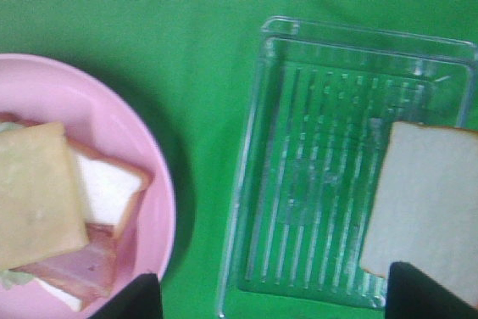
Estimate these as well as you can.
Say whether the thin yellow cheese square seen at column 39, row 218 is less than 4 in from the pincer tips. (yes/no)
no

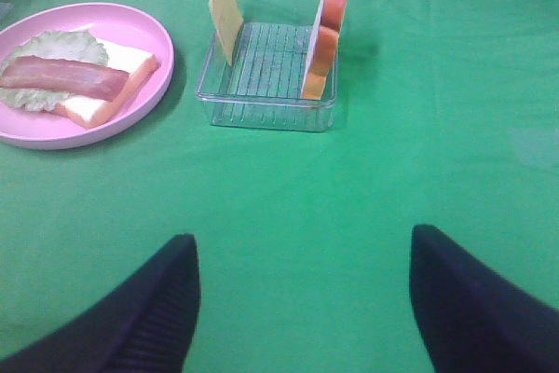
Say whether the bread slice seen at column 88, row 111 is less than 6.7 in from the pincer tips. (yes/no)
no

